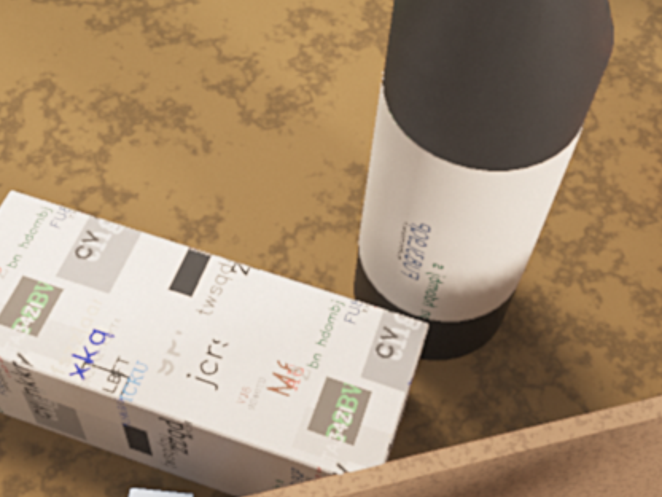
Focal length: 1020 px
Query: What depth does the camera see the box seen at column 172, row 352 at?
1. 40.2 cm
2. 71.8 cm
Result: 1. 40.2 cm
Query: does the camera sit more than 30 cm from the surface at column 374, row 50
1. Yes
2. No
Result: 1. Yes
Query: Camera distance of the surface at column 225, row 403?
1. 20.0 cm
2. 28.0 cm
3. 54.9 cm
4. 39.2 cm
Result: 4. 39.2 cm
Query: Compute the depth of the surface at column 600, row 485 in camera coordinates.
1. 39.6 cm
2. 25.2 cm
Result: 1. 39.6 cm
